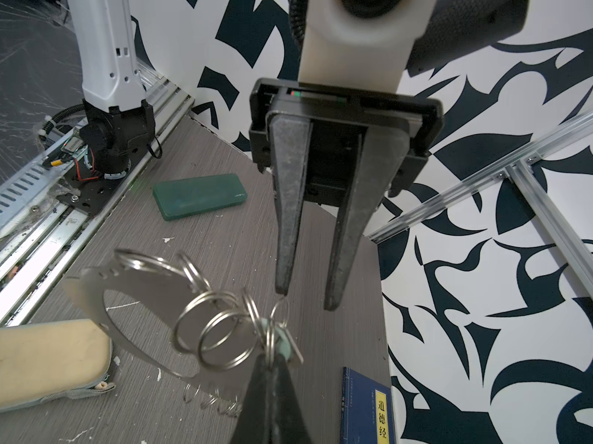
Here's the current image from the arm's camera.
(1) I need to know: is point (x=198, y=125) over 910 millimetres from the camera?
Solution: no
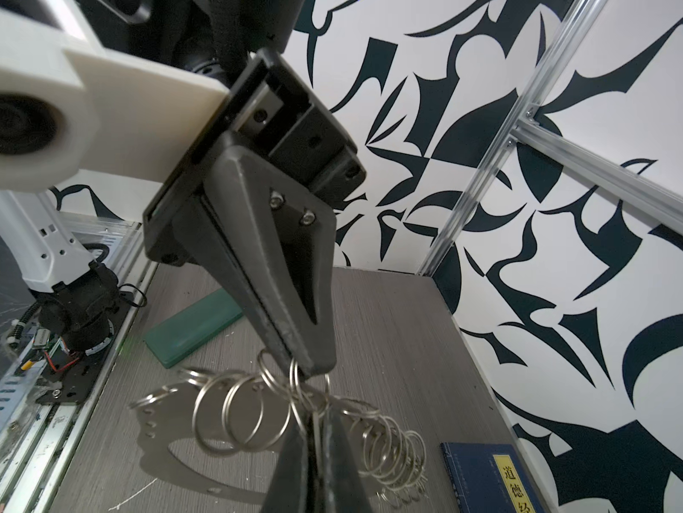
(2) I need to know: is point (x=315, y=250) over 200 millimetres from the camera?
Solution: no
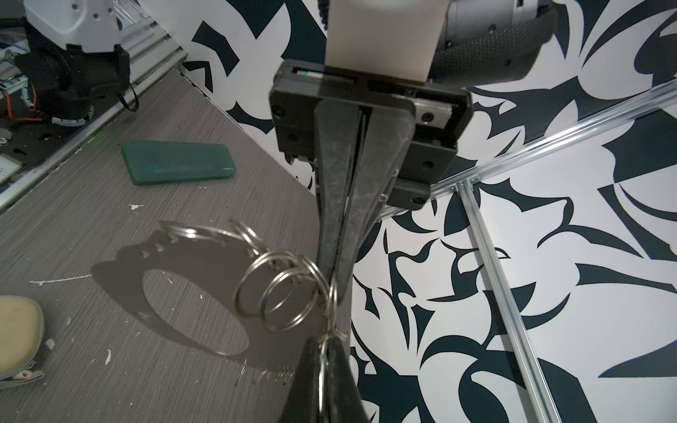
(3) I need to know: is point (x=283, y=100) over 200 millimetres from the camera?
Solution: no
